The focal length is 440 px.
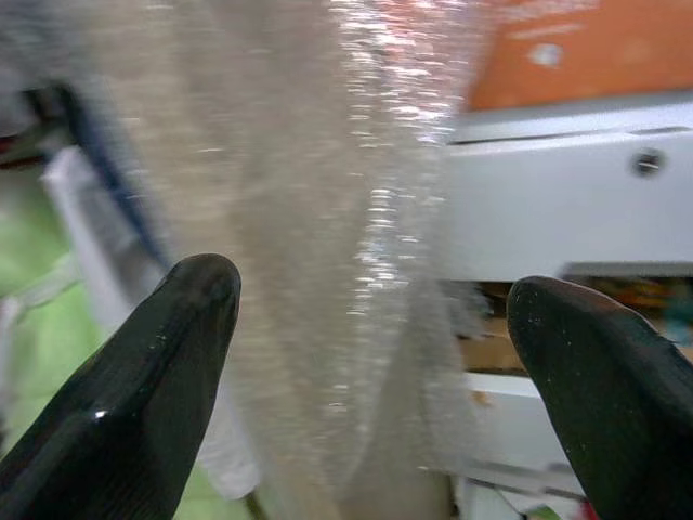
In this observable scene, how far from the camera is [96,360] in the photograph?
6.3cm

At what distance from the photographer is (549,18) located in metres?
0.332

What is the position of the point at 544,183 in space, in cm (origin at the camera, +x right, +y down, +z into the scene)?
(17.2, -6.8, 38.1)

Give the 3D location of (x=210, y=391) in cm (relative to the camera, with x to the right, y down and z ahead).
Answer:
(-2.6, 2.5, 8.6)

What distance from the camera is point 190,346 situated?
70 millimetres

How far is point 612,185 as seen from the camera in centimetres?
36.4

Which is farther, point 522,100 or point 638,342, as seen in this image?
point 522,100

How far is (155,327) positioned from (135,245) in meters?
0.467

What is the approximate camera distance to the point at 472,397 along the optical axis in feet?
1.696

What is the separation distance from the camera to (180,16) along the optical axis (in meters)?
0.184

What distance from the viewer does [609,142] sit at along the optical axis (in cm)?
34.7

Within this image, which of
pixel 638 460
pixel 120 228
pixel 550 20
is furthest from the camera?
pixel 120 228

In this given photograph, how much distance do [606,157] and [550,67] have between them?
0.086 metres

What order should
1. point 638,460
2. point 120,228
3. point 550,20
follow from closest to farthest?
1. point 638,460
2. point 550,20
3. point 120,228

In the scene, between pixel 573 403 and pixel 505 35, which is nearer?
pixel 573 403

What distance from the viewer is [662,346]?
65mm

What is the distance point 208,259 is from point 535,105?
14.27 inches

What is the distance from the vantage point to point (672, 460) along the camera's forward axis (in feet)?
0.190

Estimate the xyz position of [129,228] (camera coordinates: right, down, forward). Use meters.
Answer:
(-0.233, -0.037, 0.474)

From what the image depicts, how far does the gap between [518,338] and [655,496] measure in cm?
4.2

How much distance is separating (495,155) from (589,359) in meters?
0.338

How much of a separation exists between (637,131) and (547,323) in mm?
342

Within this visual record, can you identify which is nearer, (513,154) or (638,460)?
(638,460)
